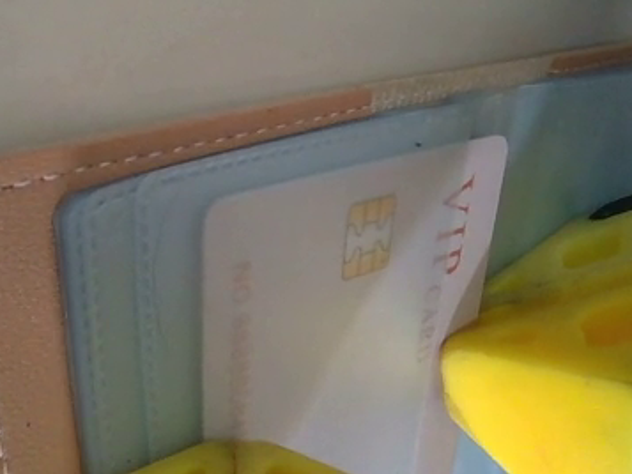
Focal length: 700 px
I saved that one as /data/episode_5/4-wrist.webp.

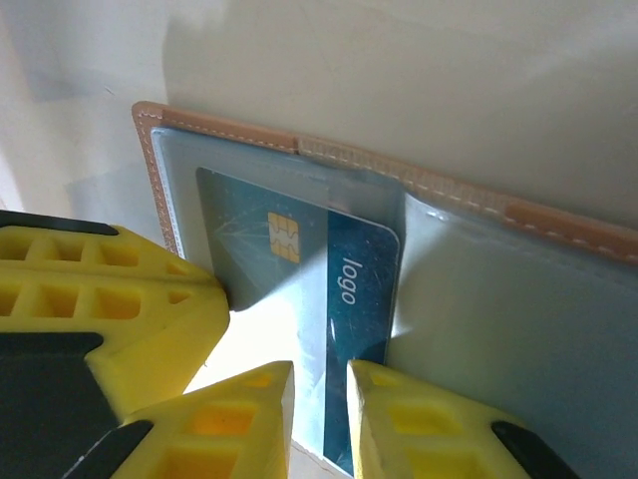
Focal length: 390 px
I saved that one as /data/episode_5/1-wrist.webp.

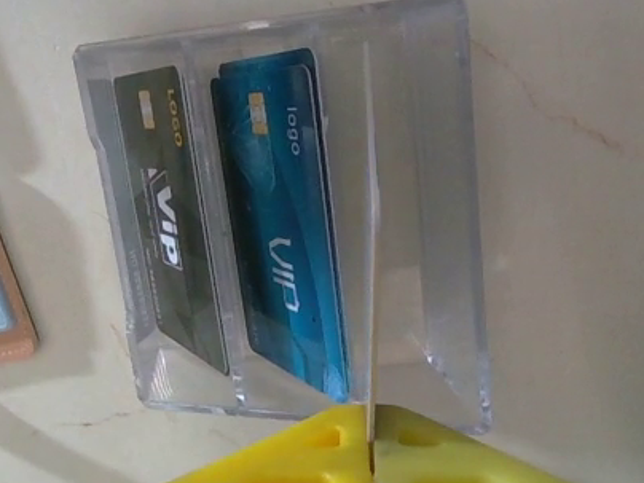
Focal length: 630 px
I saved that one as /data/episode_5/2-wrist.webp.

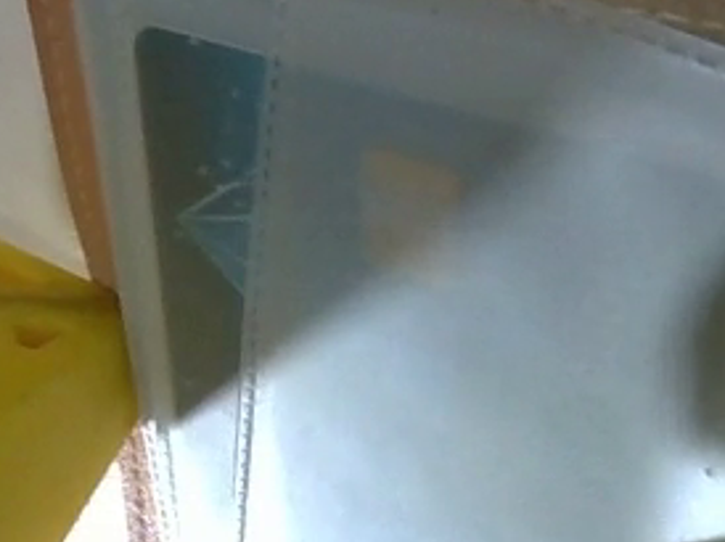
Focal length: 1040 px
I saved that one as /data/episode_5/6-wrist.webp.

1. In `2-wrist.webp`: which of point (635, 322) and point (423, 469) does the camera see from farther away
point (635, 322)
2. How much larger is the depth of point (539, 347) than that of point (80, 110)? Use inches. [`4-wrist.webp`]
1.3
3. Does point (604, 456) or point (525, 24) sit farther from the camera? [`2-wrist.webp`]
point (604, 456)
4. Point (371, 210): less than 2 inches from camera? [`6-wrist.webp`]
no
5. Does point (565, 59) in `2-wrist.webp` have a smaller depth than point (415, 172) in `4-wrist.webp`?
no
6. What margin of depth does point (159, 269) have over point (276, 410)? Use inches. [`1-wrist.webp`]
1.5
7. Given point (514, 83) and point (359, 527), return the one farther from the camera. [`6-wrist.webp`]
point (359, 527)
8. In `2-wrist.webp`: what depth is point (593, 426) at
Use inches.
8.4
